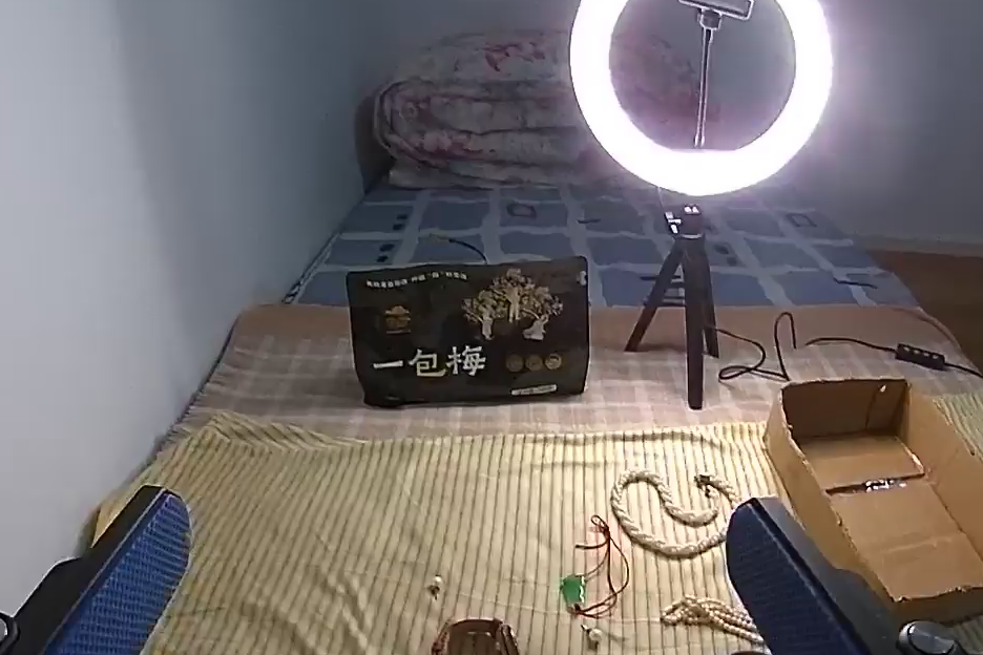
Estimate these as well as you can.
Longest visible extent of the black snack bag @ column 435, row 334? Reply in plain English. About 9.3 in, I think.
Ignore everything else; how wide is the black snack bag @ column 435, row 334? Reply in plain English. Somewhere near 5.6 in.
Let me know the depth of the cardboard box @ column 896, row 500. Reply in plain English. Somewhere near 18.4 in.
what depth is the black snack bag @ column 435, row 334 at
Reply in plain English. Roughly 25.3 in from the viewpoint.
